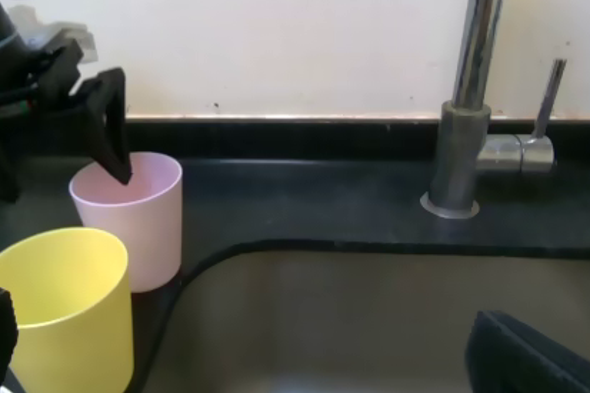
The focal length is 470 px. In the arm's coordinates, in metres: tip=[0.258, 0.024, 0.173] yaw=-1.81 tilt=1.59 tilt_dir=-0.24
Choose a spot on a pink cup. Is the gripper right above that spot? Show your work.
Pink cup: at (136, 210)
Spot straight below the gripper: below the picture
Gap right in the picture ≈ -0.077 m
Gap up in the picture ≈ 0.177 m
Picture right, in the arm's axes = (cos(yaw), sin(yaw)) = (cos(-1.81), sin(-1.81)) = (-0.237, -0.972)
Picture up, in the arm's axes = (-sin(yaw), cos(yaw)) = (0.972, -0.237)
Move = gap right × picture right + gap up × picture up = -0.077 × (-0.237, -0.972) + 0.177 × (0.972, -0.237) = (0.190, 0.033) m
Goal = tip + move = (0.258, 0.024) + (0.190, 0.033) = (0.448, 0.057) m
Length of the move = √(0.190² + 0.033²) = 0.193 m
Lined up (within 0.02 m)? 0.193 ≥ 0.02, so no
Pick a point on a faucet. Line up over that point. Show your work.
Faucet: at (473, 150)
Spot straight below the gripper: below the picture
Gap right in the picture ≈ 0.175 m
Gap up in the picture ≈ 0.274 m
Picture right, in the arm's axes = (cos(yaw), sin(yaw)) = (cos(-1.81), sin(-1.81)) = (-0.237, -0.972)
Picture up, in the arm's axes = (-sin(yaw), cos(yaw)) = (0.972, -0.237)
Move = gap right × picture right + gap up × picture up = 0.175 × (-0.237, -0.972) + 0.274 × (0.972, -0.237) = (0.225, -0.235) m
Goal = tip + move = (0.258, 0.024) + (0.225, -0.235) = (0.483, -0.211) m
Length of the move = √(0.225² + (-0.235)²) = 0.325 m
Lined up before the move (within 0.02 m)? 0.325 ≥ 0.02, so no
